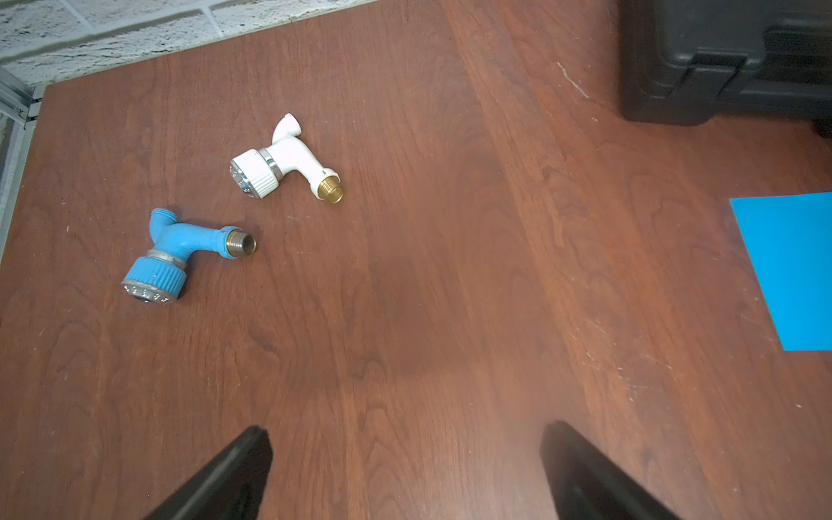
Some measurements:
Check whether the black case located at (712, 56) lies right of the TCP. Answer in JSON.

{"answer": true}

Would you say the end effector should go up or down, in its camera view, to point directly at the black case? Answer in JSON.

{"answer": "up"}

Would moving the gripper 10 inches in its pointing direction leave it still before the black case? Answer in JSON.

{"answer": false}

